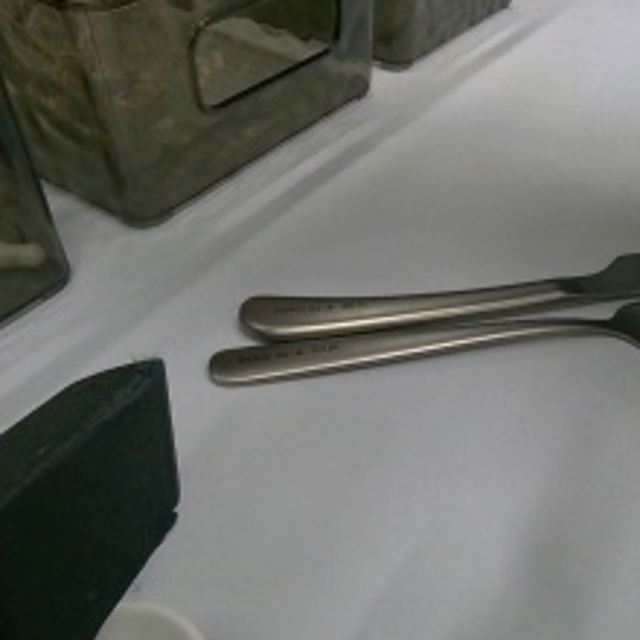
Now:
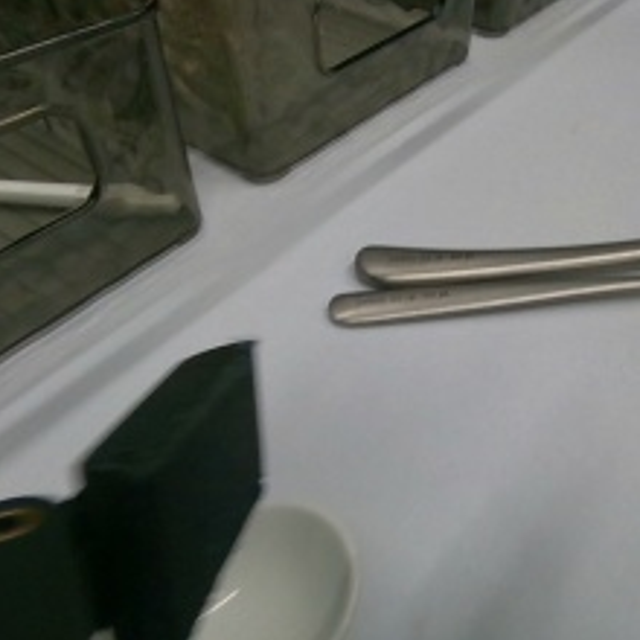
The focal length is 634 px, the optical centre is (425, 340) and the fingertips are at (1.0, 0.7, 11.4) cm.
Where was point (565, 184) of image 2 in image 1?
[466, 223]
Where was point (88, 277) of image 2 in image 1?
out of view
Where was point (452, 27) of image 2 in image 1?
[350, 60]
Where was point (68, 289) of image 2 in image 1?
out of view
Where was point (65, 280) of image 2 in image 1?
out of view
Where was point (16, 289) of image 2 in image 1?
out of view
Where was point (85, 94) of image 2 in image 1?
out of view
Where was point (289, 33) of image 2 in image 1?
[162, 69]
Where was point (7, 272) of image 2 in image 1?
out of view
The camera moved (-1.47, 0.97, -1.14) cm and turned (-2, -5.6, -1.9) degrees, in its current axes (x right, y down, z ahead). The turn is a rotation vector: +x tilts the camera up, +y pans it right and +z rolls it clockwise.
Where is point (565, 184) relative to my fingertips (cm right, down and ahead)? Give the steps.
In image 1: (466, 223)
Lens distortion: small
Without the rotation = (466, 223) rotated by (2, 5.6, 1.9) degrees = (534, 201)
Disparity in x = 534 - 565 = -31 px
Pixels from centre = 534 - 425 = 109 px
Depth = (focal length * move right - pixels from centre * move ahead) / disparity = (634 * (-1.47) - 109 * (-1.14)) / (-31) = (-931.98 - (-124.26)) / (-31) = -807.72 / (-31) = 26.1 cm
Right of the camera = (x - centre x) * depth / focal length = (565 - 425) * 26.1 / 634 = 5.8 cm
Down from the camera = (y - centre y) * depth / focal length = (184 - 340) * 26.1 / 634 = -6.4 cm
Offset = (right, down, depth) - fingertips = (5.8, -6.4, 26.1) - (1.0, 0.7, 11.4) = (4.8, -7.1, 14.7) cm
Is that point where the fingertips would close? no
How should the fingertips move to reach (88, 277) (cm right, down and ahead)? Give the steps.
In image 1: out of view, so can't triangulate
Depth by eye: about 19.5 cm
Right of the camera = (x - centre x) * depth / focal length = (88 - 425) * 19.5 / 634 = -10.4 cm
Down from the camera = (y - centre y) * depth / focal length = (277 - 340) * 19.5 / 634 = -1.9 cm
Offset = (right, down, depth) - fingertips = (-10.4, -1.9, 19.5) - (1.0, 0.7, 11.4) = (-11.4, -2.6, 8.1) cm
Is that point where the fingertips would close? no
